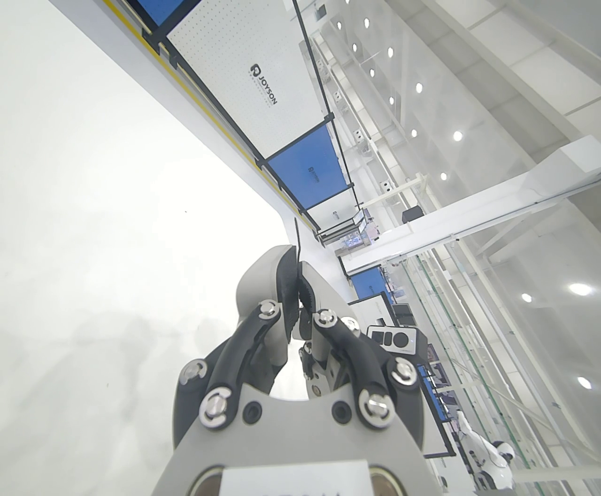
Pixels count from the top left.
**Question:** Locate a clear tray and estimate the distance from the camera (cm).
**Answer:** No clear tray visible.

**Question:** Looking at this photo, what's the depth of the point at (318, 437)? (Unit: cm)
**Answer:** 5.6

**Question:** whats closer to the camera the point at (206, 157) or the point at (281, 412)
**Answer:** point at (281, 412)

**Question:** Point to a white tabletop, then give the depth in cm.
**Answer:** (94, 187), 21.7 centimetres

